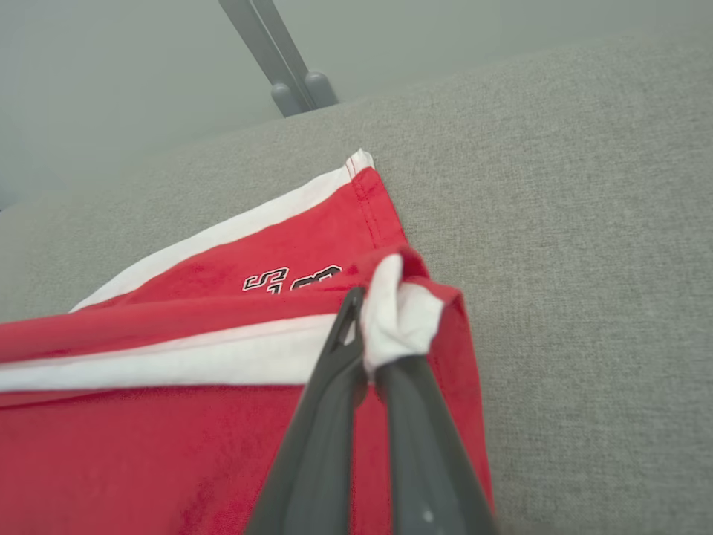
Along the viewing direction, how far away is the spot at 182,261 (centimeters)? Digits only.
25.3
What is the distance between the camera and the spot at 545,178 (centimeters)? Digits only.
19.8
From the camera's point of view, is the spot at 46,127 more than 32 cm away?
Yes
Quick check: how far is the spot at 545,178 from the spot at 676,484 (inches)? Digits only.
5.7
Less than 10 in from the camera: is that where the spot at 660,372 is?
Yes
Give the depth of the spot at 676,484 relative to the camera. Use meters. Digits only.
0.121
